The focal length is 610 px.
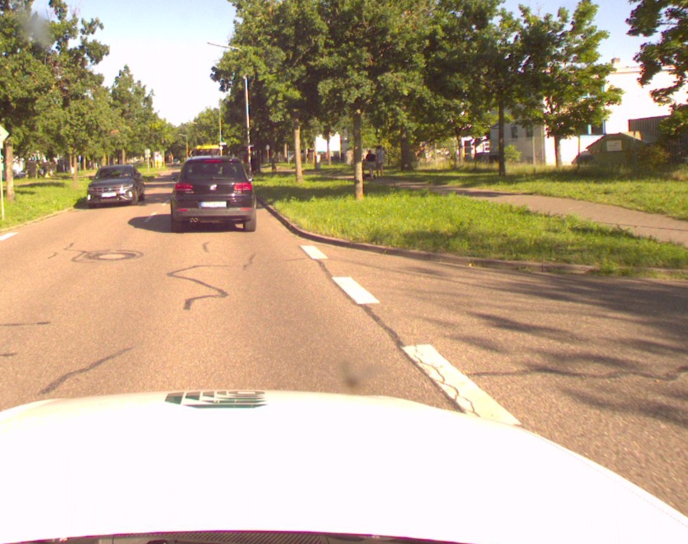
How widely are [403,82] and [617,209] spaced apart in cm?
538

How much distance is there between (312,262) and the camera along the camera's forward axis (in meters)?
9.30

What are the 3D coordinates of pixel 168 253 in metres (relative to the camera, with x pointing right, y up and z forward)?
(-2.93, 0.27, 9.88)

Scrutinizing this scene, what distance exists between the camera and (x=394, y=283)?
788cm

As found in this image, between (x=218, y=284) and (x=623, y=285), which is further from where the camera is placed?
(x=623, y=285)

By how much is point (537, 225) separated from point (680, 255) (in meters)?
2.99

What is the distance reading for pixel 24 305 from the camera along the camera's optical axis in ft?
20.2

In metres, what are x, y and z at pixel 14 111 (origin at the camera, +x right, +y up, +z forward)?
(-13.29, 6.18, 21.96)

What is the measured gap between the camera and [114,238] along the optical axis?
1175 cm

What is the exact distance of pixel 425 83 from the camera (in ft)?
61.9

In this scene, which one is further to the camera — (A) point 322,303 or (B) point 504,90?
(B) point 504,90

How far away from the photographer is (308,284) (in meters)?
7.65

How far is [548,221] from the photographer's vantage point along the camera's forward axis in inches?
516

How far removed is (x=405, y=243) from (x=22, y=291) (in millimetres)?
6096

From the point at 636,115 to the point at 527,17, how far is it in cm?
2015

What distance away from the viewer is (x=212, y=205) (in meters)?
11.7

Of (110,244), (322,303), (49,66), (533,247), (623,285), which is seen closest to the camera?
(322,303)

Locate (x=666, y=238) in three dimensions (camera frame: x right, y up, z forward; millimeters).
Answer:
(4847, 627, 10973)

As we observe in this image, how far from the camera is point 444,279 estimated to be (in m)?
8.16

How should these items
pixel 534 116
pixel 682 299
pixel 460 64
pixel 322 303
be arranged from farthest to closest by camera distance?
pixel 534 116 → pixel 460 64 → pixel 682 299 → pixel 322 303

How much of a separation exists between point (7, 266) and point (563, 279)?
7835 millimetres

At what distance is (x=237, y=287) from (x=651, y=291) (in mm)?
4590
